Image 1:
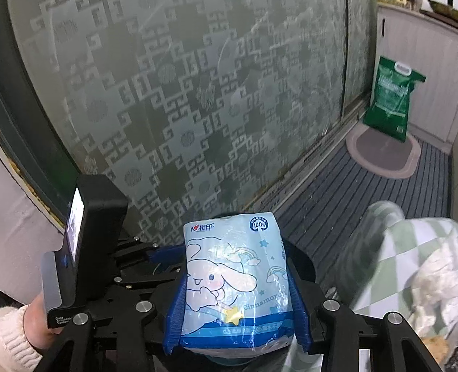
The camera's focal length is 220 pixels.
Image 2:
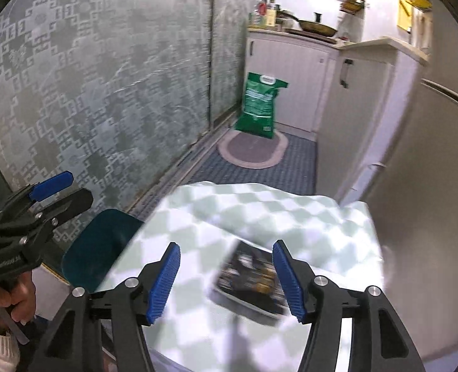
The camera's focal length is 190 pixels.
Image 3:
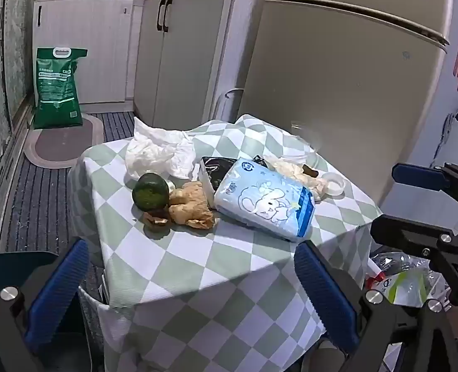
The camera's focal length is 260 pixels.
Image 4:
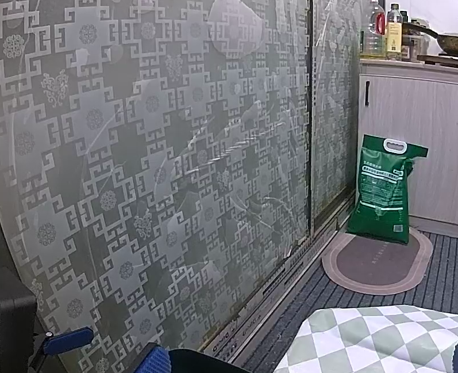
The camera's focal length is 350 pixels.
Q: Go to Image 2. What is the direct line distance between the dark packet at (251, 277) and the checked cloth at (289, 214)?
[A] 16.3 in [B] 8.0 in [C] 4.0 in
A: [C] 4.0 in
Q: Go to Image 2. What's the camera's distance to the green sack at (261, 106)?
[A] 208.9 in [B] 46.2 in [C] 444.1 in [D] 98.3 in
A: [B] 46.2 in
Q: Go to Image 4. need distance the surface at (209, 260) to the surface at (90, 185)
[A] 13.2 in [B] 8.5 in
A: [A] 13.2 in
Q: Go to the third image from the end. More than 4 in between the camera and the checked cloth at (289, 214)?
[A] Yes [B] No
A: [A] Yes
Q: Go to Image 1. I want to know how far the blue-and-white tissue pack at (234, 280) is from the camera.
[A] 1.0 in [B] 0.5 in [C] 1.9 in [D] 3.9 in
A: [D] 3.9 in
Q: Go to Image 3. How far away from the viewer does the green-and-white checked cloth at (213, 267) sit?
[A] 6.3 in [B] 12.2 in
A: [A] 6.3 in
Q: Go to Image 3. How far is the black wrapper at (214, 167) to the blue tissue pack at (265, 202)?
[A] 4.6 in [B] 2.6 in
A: [B] 2.6 in
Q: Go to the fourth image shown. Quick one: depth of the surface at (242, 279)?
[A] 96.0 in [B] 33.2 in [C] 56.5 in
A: [B] 33.2 in
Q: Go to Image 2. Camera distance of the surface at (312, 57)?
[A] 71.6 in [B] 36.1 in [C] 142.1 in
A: [B] 36.1 in
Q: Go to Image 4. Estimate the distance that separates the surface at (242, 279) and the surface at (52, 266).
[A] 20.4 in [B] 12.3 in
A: [A] 20.4 in
